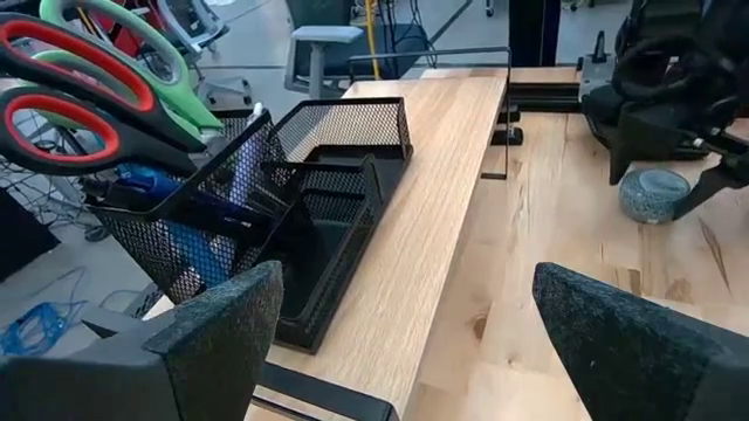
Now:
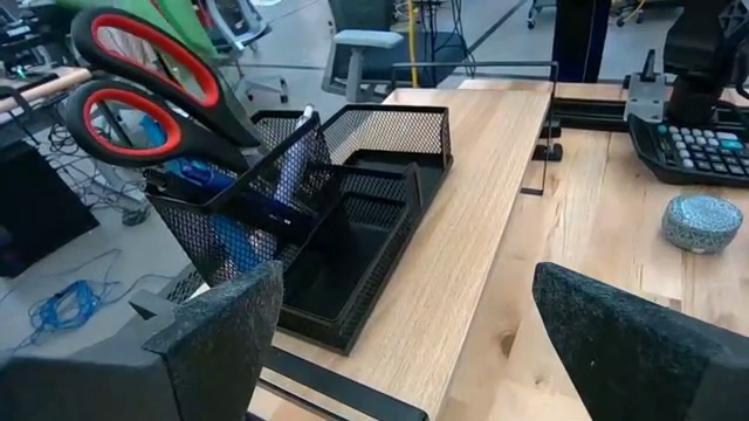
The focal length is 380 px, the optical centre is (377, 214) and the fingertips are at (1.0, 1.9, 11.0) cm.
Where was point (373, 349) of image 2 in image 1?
[340, 345]
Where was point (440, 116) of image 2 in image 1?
[396, 106]
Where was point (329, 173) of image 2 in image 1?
[285, 171]
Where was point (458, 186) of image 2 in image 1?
[419, 175]
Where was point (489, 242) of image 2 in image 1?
[452, 229]
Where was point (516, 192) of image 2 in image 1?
[476, 177]
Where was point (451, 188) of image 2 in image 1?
[412, 178]
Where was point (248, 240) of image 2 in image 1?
[207, 246]
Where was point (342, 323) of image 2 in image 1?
[307, 321]
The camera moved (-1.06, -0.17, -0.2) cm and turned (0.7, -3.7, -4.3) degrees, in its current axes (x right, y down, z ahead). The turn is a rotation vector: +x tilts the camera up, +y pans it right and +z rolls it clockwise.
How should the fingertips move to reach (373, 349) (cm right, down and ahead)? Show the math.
Same point in image 1: (340, 345)
Lens distortion: small, but the point shifts too little to triangulate reliably
Depth ≈ 22.1 cm
Right of the camera = (x − centre x) × depth / focal length = (373 − 377) × 22.1 / 380 = -0.2 cm
Down from the camera = (y − centre y) × depth / focal length = (349 − 214) × 22.1 / 380 = 7.9 cm
From the fingertips = (right, down, depth) − fingertips = (-0.2, 7.9, 22.1) − (1.0, 1.9, 11.0) = (-1.2, 6.0, 11.1) cm
Would closing now pinch that exact spot? no
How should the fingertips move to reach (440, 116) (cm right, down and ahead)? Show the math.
Same point in image 1: (396, 106)
Lens distortion: small, but the point shifts too little to triangulate reliably
Depth ≈ 32.4 cm
Right of the camera = (x − centre x) × depth / focal length = (440 − 377) × 32.4 / 380 = 5.4 cm
Down from the camera = (y − centre y) × depth / focal length = (116 − 214) × 32.4 / 380 = -8.4 cm
From the fingertips = (right, down, depth) − fingertips = (5.4, -8.4, 32.4) − (1.0, 1.9, 11.0) = (4.4, -10.3, 21.4) cm
Would closing now pinch that exact spot? no
